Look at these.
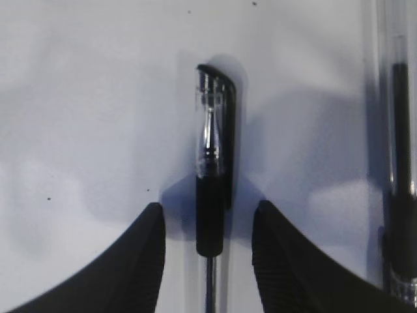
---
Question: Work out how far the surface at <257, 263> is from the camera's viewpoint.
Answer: about 110 mm

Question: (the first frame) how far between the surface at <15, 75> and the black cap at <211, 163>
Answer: about 75 mm

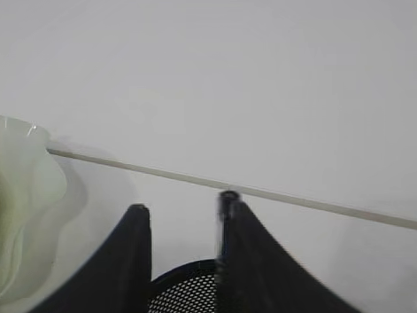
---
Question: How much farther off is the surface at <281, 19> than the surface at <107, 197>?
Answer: about 174 mm

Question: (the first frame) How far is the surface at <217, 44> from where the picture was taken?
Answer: about 102 mm

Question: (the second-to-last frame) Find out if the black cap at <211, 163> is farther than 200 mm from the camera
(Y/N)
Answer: N

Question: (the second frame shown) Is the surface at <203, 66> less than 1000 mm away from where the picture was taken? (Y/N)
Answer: Y

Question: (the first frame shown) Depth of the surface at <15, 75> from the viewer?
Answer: about 112 mm

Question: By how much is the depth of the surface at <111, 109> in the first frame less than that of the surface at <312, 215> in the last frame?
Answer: 202 mm

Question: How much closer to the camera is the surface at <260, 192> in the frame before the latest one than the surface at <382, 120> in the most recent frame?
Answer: 257 mm

